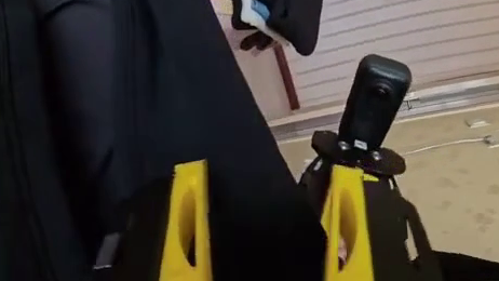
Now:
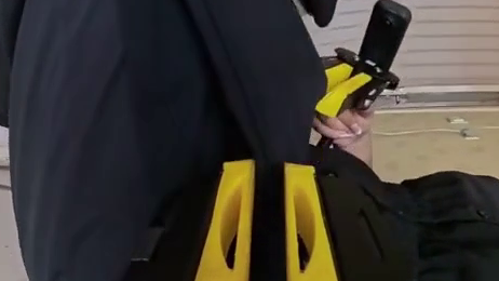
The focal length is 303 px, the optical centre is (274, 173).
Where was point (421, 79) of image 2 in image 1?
[432, 75]
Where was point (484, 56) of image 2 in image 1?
[495, 41]
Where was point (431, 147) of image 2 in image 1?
[452, 165]
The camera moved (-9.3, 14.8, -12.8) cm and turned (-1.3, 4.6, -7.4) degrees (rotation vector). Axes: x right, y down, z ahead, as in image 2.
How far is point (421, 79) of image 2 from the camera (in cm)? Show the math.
In image 1: (432, 75)
Lens distortion: too large to triangulate
Depth ≈ 251.7 cm
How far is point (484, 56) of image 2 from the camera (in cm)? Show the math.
In image 1: (495, 41)
Lens distortion: too large to triangulate
Depth ≈ 226.8 cm
